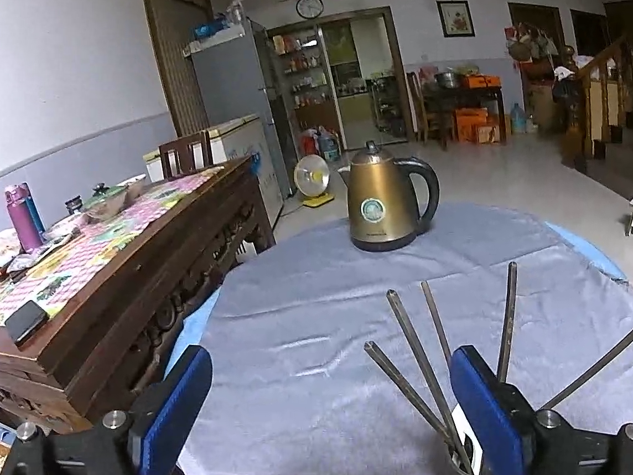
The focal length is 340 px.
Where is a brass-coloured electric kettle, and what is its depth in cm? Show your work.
Position in the image: (382, 204)
Opposite edges: (383, 150), (401, 246)
Size in the image = √((401 - 383)² + (246 - 150)²) = 98 px
True size ≈ 20.5 cm
Distance = focal length × true size / size in the image = 340 × 20.5 / 98 = 71.1 cm
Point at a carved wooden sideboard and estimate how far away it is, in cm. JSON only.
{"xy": [105, 346], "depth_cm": 40.0}
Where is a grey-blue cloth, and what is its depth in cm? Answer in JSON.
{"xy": [305, 450], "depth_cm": 34.9}
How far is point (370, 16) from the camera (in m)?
3.52
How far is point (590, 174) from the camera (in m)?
2.23
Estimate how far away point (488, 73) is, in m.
3.69
